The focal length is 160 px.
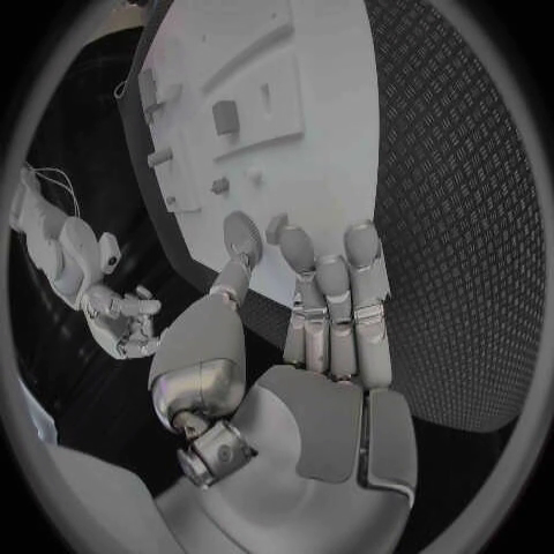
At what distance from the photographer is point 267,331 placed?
0.307 m

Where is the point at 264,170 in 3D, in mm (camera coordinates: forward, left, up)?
(128, 14, 76)

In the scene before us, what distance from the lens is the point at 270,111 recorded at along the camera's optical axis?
9.0cm

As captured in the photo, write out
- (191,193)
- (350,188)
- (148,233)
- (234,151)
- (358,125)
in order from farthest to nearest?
(148,233) → (191,193) → (234,151) → (350,188) → (358,125)

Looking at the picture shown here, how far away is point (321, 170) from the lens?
0.103 m

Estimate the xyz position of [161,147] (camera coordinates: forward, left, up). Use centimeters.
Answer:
(19.6, 21.3, 18.7)

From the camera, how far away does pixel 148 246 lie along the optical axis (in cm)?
88.0

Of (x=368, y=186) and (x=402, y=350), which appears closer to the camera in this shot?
(x=368, y=186)

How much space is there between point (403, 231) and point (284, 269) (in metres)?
0.122

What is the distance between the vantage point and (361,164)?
0.085 meters

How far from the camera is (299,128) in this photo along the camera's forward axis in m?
0.089

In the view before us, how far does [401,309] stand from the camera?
0.400 feet

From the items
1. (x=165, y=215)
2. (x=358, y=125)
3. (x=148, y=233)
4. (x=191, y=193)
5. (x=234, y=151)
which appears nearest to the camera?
(x=358, y=125)

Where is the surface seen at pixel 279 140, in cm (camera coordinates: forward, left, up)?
(10.6, 0.0, 8.6)

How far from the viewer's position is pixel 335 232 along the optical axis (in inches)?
4.82

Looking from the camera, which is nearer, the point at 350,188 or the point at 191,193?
the point at 350,188

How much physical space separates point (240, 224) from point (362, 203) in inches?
4.84

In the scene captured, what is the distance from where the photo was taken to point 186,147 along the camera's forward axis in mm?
162

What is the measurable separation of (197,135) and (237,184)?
75 millimetres

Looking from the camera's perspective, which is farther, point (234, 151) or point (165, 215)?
point (165, 215)

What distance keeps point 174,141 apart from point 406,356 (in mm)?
367

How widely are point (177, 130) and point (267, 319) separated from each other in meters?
0.279

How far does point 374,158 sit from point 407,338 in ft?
0.469
